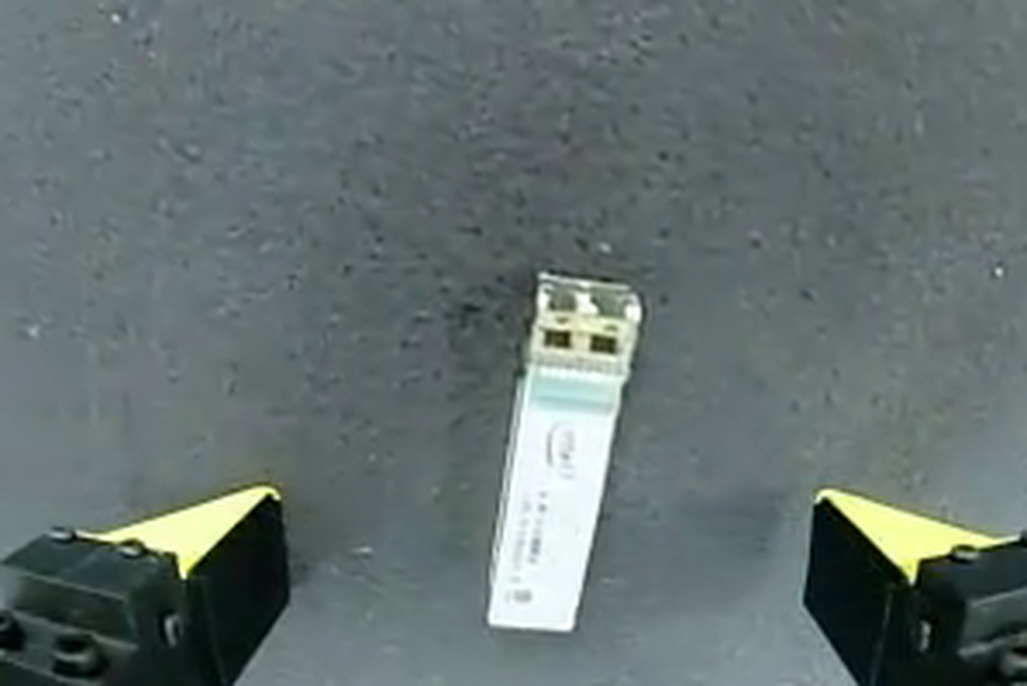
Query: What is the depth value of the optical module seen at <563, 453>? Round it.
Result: 0.10 m
